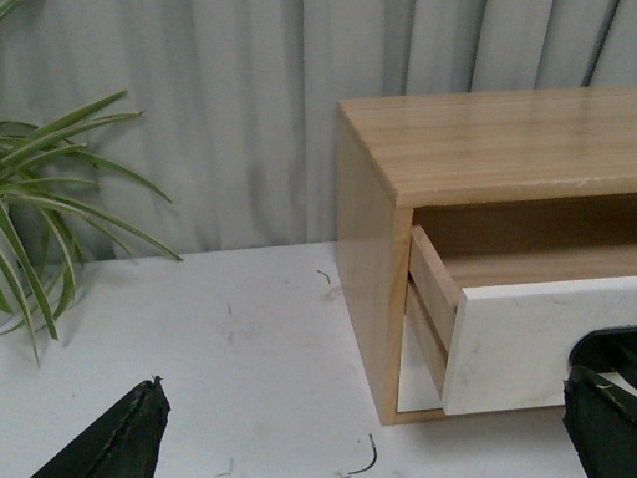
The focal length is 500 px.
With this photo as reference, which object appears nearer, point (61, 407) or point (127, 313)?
point (61, 407)

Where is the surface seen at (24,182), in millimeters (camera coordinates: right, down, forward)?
(-318, -61, 528)

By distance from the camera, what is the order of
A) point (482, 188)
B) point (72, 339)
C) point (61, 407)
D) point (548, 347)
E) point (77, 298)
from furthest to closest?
1. point (77, 298)
2. point (72, 339)
3. point (61, 407)
4. point (482, 188)
5. point (548, 347)

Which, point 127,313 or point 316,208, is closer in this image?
point 127,313

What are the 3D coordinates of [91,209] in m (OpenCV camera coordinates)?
(-0.270, -0.035, 0.585)

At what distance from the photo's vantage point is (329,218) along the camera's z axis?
2.207 feet

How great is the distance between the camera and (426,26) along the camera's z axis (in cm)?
56.2

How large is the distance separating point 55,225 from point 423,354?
0.42m

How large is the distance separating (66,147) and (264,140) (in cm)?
22.4

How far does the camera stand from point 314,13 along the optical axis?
53.4cm

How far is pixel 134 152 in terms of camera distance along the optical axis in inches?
23.22

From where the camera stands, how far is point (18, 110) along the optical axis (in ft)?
1.79

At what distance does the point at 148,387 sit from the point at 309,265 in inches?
21.76

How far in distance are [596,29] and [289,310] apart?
18.62 inches

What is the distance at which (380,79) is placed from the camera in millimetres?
584

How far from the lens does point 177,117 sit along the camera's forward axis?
1.907 feet

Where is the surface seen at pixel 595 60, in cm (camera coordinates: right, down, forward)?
(32.6, -21.0, 60.2)

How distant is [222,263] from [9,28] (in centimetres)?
34.3

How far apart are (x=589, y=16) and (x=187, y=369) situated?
57.9cm

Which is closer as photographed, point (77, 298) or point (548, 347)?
point (548, 347)

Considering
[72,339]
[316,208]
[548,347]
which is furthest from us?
[316,208]

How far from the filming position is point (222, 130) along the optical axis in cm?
59.2

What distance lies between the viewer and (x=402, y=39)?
0.58 m
